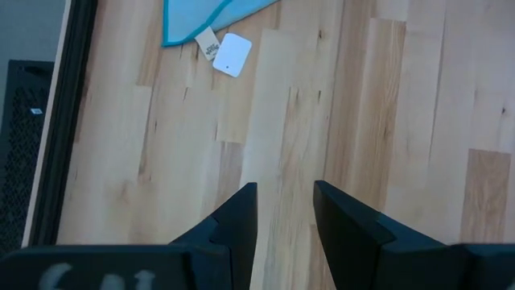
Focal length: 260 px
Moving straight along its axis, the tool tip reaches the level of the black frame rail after nine inches.
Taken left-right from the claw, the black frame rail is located eleven inches to the left.
